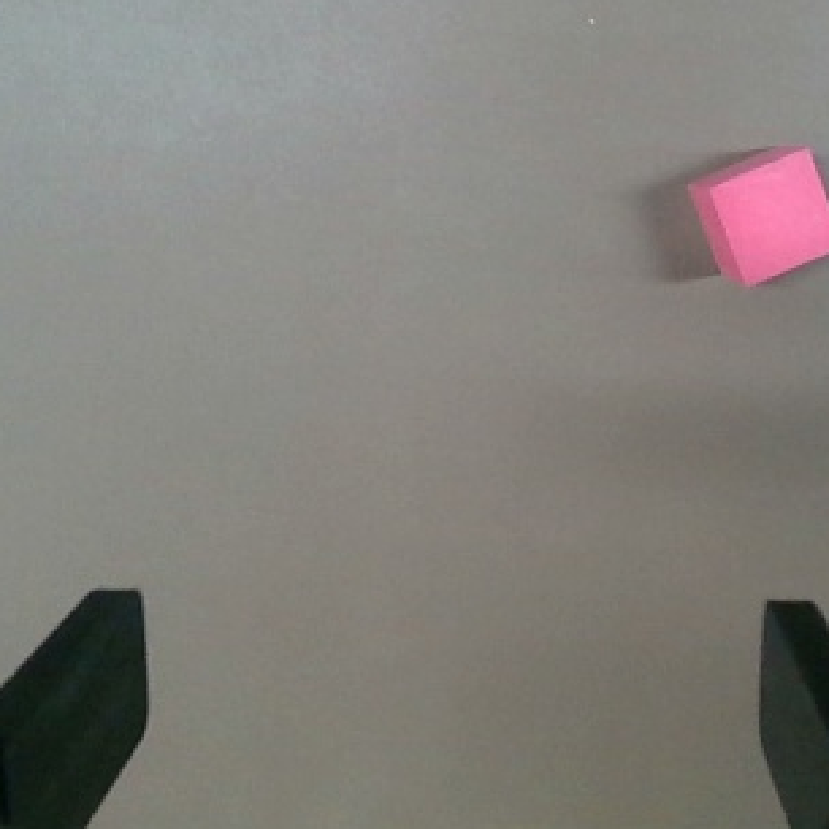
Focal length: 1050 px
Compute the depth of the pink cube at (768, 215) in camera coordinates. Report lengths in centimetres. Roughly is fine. About 57 centimetres.
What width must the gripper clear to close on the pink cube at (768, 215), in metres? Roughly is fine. About 0.07 metres.
